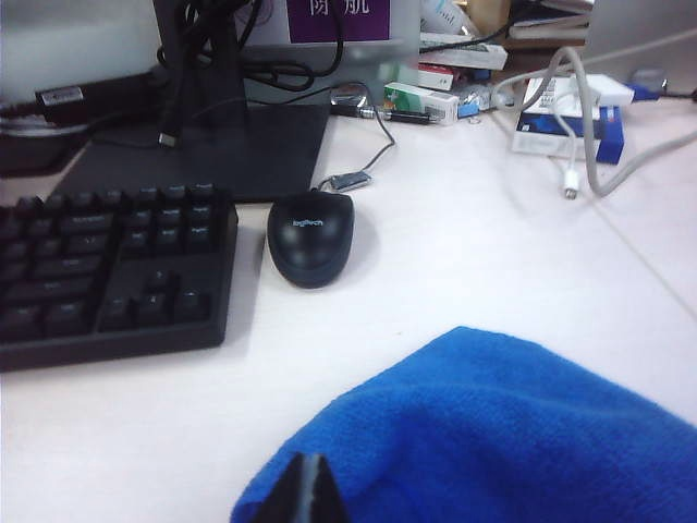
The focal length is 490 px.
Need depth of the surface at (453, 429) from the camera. Approx. 17.2 cm.
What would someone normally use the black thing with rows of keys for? It is normally used for typing on a computer.
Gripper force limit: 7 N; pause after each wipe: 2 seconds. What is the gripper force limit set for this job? 7 N
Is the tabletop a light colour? Yes, it's white.
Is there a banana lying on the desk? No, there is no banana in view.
